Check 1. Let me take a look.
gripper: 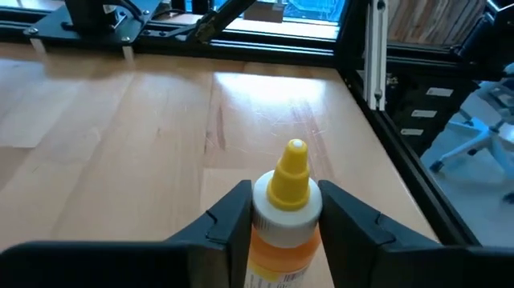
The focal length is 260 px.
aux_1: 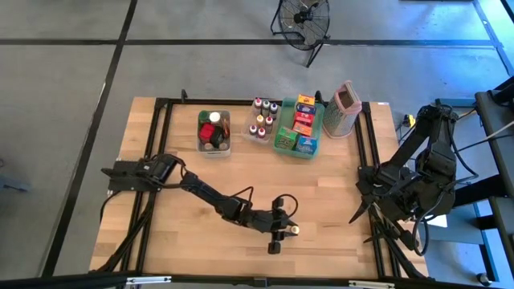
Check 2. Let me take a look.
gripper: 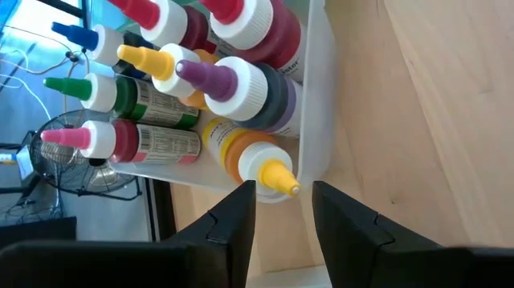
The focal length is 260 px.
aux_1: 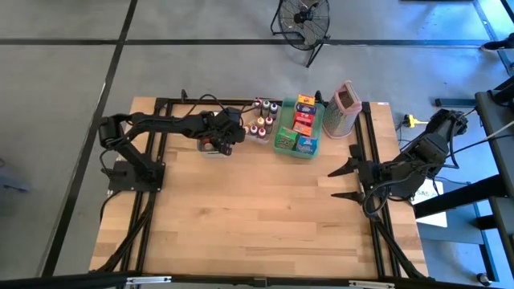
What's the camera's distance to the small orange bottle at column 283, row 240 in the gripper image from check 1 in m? About 0.091 m
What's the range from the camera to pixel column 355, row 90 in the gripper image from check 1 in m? About 0.359 m
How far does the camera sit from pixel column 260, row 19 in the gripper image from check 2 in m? About 0.116 m
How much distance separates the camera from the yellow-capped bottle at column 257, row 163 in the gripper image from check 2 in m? About 0.135 m
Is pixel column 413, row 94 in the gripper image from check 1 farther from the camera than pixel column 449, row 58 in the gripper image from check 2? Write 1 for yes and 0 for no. 1
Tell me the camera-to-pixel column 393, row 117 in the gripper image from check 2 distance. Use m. About 0.165 m
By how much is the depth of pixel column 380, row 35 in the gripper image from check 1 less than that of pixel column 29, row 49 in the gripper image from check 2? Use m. 2.763 m
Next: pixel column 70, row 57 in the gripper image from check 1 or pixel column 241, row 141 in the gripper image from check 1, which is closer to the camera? Pixel column 241, row 141 in the gripper image from check 1
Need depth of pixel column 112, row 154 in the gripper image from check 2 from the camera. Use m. About 0.197 m
